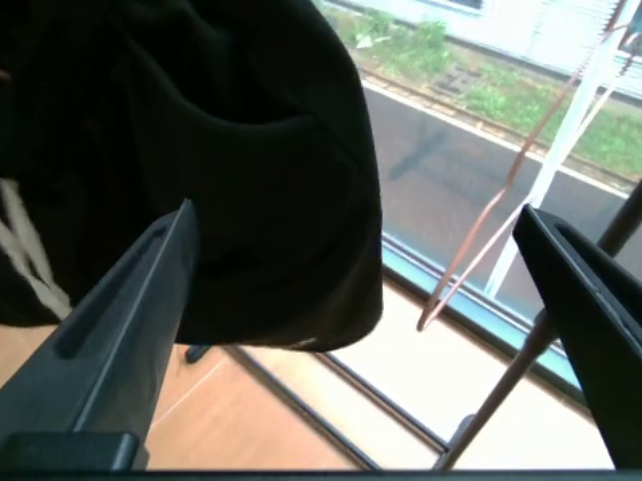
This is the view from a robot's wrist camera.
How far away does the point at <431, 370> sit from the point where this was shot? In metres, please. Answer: 1.250
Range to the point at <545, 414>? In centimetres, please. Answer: 117.4
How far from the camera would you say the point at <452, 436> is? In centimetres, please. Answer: 113.5
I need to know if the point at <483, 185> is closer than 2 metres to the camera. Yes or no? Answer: yes
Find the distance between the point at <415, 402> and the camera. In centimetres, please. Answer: 119.8
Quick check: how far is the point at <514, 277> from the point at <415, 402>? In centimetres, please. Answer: 43.8
